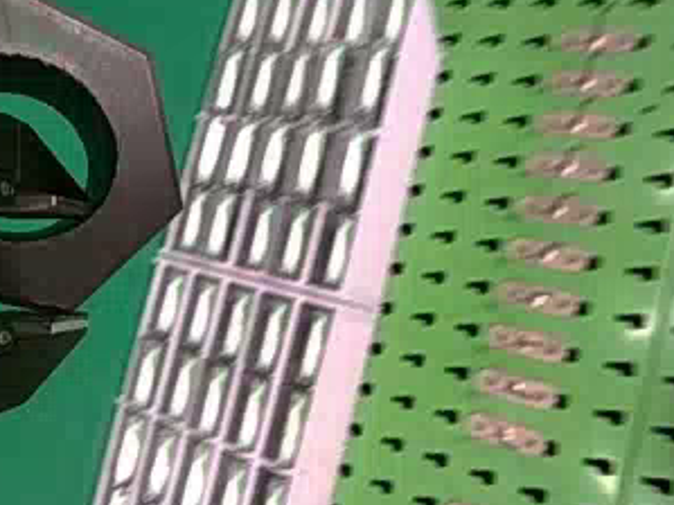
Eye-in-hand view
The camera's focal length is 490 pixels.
Tell me the distance from the camera to pixel column 663, row 158.
A) 21.3 in
B) 32.5 in
A)
What distance is pixel column 654, row 503 from the camera at?
A) 19.4 in
B) 9.8 in
A)
How far off is pixel column 309, row 352 from whoever took this picture?
A) 17.8 in
B) 9.0 in
A)
distance from pixel column 454, row 140 to pixel column 654, row 503?
A) 9.3 in
B) 5.2 in
C) 30.3 in
D) 16.8 in
D)
